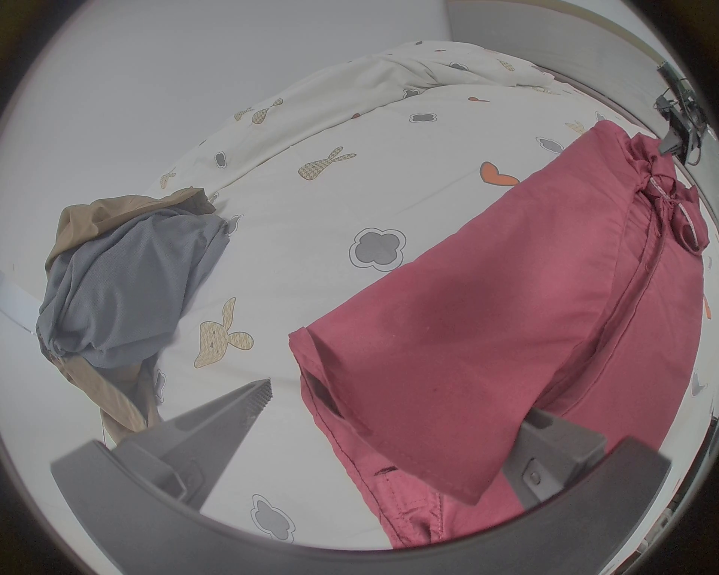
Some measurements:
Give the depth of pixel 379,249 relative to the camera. 15.4 centimetres
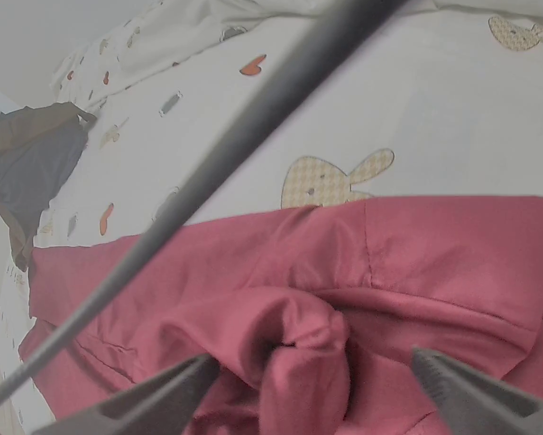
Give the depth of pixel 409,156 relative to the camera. 14.1 centimetres
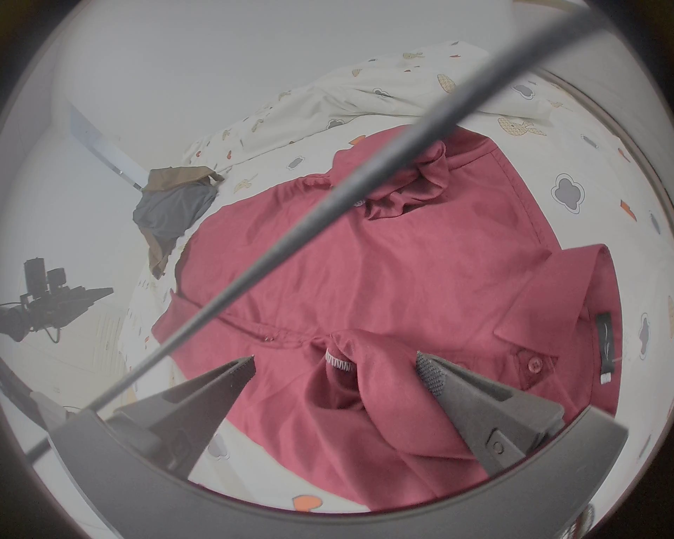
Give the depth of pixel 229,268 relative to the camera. 27.0 centimetres
